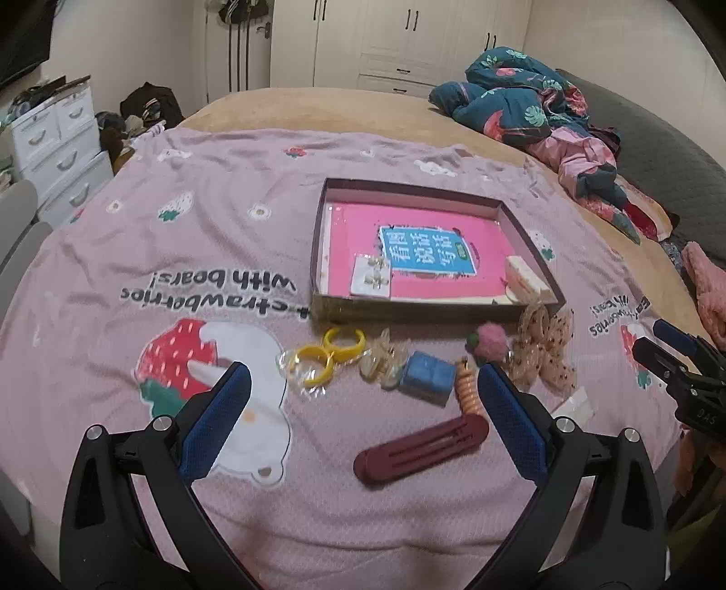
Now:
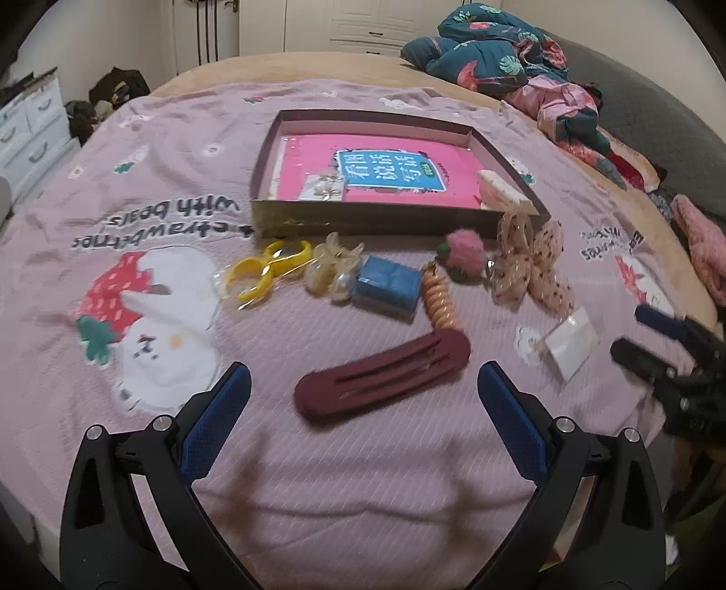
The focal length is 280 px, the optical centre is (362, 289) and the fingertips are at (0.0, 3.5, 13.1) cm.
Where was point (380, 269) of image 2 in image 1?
[423, 364]
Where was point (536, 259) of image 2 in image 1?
[548, 345]
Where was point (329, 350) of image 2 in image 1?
[381, 429]
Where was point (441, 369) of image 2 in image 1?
[465, 444]
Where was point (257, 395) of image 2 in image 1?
[325, 463]
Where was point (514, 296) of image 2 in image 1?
[527, 380]
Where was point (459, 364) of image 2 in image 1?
[479, 440]
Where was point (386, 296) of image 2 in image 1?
[427, 387]
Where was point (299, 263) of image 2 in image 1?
[356, 354]
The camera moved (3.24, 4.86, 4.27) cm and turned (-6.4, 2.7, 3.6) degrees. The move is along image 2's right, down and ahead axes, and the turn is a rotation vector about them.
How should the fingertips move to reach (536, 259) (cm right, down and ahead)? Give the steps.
In image 1: (548, 345)
Lens distortion: too large to triangulate
Estimated depth: about 22.8 cm
Right of the camera: about 16.5 cm
Down from the camera: about -2.9 cm
Offset = (right, down, depth) - fingertips = (16.5, -2.9, 22.8) - (0.0, 3.5, 13.1) = (16.5, -6.4, 9.7) cm
Would the fingertips close on that exact spot? no
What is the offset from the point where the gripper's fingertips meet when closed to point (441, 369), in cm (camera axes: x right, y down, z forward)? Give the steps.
In image 1: (465, 444)
Lens distortion: too large to triangulate
Estimated depth: about 16.1 cm
Right of the camera: about 4.8 cm
Down from the camera: about 4.9 cm
Offset = (right, down, depth) - fingertips = (4.8, 4.9, 16.1) - (0.0, 3.5, 13.1) = (4.8, 1.4, 3.0) cm
Would the fingertips close on that exact spot? no
